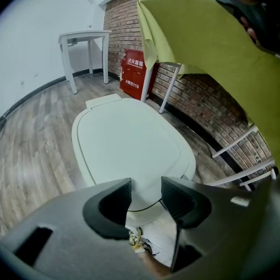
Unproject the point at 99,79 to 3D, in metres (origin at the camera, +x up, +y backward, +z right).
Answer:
(1.040, -1.181, -0.709)

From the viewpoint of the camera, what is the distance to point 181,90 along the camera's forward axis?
687 millimetres

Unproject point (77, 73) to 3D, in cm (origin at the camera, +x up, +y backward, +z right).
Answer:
(136.5, -120.3, -130.2)

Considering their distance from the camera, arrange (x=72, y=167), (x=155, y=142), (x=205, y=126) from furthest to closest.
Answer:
(x=205, y=126) → (x=72, y=167) → (x=155, y=142)

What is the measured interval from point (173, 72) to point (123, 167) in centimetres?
93.5

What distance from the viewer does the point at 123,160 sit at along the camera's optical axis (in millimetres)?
134

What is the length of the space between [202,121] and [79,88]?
165.2cm

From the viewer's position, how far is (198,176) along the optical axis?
1.842 ft

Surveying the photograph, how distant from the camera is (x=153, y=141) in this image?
0.504 ft

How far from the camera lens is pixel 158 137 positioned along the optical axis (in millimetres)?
158

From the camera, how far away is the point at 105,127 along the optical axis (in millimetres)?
160

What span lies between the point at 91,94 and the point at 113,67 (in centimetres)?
74.4

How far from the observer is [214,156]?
0.648m

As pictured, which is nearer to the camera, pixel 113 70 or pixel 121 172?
pixel 121 172

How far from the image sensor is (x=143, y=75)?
69.3 cm

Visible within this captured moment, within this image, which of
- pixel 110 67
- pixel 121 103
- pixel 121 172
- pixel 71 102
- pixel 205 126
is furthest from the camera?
pixel 110 67

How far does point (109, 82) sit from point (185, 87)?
115.5 centimetres

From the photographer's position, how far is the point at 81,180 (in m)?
0.416

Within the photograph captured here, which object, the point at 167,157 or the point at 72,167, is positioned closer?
the point at 167,157

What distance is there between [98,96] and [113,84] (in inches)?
16.94

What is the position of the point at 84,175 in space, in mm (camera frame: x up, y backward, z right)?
(-59, -119, -93)

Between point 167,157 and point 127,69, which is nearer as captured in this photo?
point 167,157
